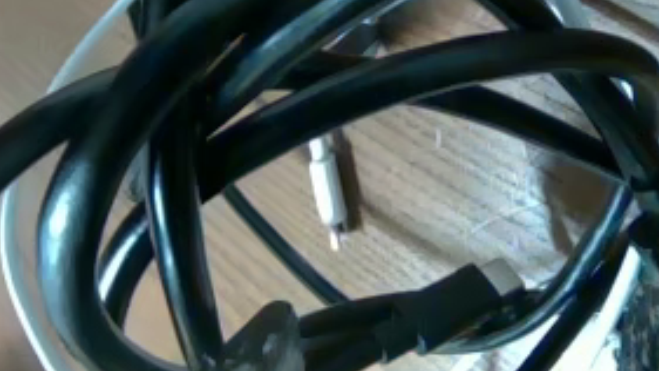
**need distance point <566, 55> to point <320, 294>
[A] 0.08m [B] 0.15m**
[B] 0.15m

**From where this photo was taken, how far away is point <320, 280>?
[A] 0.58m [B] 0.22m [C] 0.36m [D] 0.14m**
[B] 0.22m

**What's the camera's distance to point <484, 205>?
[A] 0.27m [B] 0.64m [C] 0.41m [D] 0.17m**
[D] 0.17m

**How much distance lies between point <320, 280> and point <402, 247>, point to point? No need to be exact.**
0.04m

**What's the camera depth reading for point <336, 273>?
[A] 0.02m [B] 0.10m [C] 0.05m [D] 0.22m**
[D] 0.22m

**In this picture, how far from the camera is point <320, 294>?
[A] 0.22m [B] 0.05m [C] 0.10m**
[A] 0.22m

